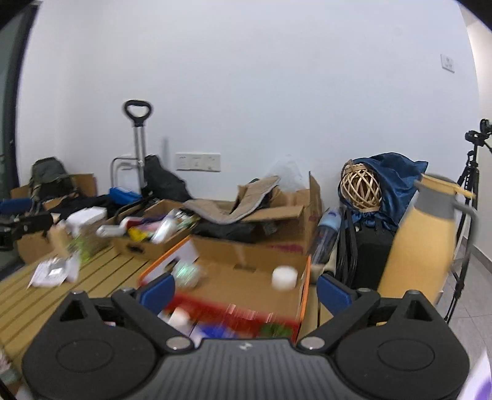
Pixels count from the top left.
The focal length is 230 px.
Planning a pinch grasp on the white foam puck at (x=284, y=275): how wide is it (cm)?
5.8 cm
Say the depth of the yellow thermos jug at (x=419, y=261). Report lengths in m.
0.303 m
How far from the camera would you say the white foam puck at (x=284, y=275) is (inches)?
20.3 in
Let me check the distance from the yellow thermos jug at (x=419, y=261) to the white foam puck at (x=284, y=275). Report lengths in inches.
11.9 in
